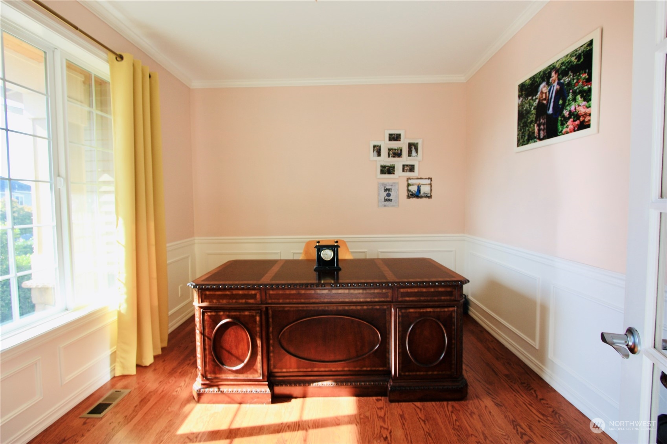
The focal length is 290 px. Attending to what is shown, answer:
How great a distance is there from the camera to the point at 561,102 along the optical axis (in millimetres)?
2049

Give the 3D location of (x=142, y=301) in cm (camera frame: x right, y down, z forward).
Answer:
(-161, 67, 242)

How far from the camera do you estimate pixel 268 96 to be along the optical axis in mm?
3623

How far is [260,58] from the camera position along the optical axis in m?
3.08

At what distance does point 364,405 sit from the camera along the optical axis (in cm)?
196

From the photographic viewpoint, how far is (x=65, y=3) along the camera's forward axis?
1959 mm

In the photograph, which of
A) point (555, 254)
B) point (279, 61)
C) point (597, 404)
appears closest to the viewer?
point (597, 404)

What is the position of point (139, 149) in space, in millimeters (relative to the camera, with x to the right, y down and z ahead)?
(-1632, -611, 2414)

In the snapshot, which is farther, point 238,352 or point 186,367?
point 186,367

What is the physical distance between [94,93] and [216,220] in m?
1.76

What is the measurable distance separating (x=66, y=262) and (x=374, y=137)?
3.22 m

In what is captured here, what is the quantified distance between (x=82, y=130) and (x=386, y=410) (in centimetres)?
310

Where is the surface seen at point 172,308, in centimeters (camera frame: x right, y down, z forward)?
(-178, 96, 317)

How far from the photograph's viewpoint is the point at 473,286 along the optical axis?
3.47 m

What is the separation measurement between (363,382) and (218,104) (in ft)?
11.5

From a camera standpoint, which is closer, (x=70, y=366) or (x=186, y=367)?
(x=70, y=366)

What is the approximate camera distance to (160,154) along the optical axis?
2713mm

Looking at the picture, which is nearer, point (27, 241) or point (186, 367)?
point (27, 241)

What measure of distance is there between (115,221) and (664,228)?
3169mm

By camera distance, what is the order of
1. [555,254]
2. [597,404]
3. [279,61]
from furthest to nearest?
[279,61]
[555,254]
[597,404]

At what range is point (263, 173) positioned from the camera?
368 centimetres

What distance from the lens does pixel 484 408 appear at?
6.31 ft

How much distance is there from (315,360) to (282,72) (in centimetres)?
311
